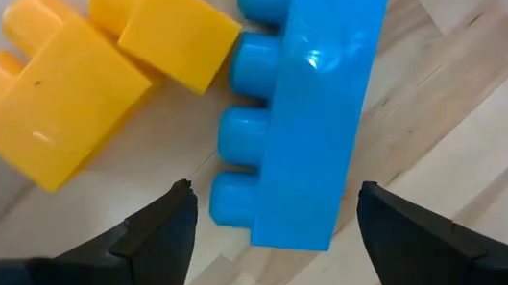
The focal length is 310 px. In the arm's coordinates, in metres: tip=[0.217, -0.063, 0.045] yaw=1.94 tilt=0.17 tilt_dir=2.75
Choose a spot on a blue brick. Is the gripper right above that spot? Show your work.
Blue brick: at (313, 100)
Where the gripper would land: (267, 172)
Error right in the picture: about 0.019 m
Error up in the picture: about 0.031 m
Picture right, in the arm's axes = (cos(yaw), sin(yaw)) = (cos(1.94), sin(1.94)) = (-0.361, 0.933)
Picture up, in the arm's axes = (-sin(yaw), cos(yaw)) = (-0.933, -0.361)
Move = error right * picture right + error up * picture up = 0.019 * (-0.361, 0.933) + 0.031 * (-0.933, -0.361) = (-0.036, 0.007) m
New position = tip + move = (0.217, -0.063) + (-0.036, 0.007) = (0.181, -0.056) m
Distance to move = sqrt((-0.036)^2 + 0.007^2) = 0.037 m
Lined up (within 0.02 m)? 0.037 >= 0.02, so no
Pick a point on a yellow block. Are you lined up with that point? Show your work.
Yellow block: at (75, 95)
Where the gripper would land: (267, 172)
Error right in the picture: about -0.075 m
Error up in the picture: about 0.034 m
Picture right, in the arm's axes = (cos(yaw), sin(yaw)) = (cos(1.94), sin(1.94)) = (-0.361, 0.933)
Picture up, in the arm's axes = (-sin(yaw), cos(yaw)) = (-0.933, -0.361)
Move = error right * picture right + error up * picture up = -0.075 * (-0.361, 0.933) + 0.034 * (-0.933, -0.361) = (-0.005, -0.082) m
New position = tip + move = (0.217, -0.063) + (-0.005, -0.082) = (0.212, -0.145) m
Distance to move = sqrt((-0.005)^2 + (-0.082)^2) = 0.082 m
Lined up (within 0.02 m)? 0.082 >= 0.02, so no
